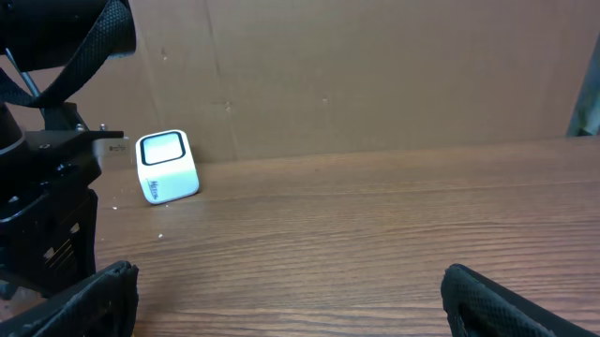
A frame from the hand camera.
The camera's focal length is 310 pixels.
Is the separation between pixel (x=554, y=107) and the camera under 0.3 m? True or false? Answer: false
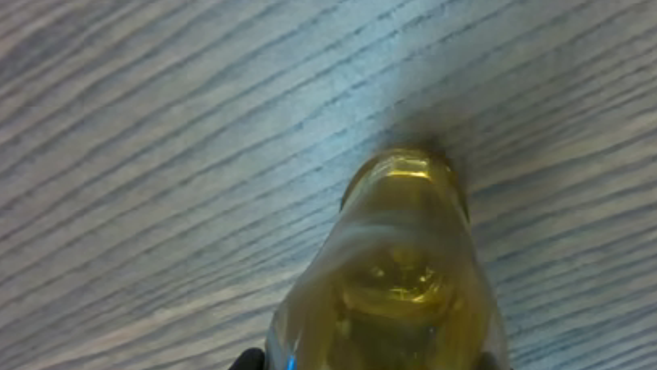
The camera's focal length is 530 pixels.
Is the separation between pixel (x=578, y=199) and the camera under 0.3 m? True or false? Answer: true
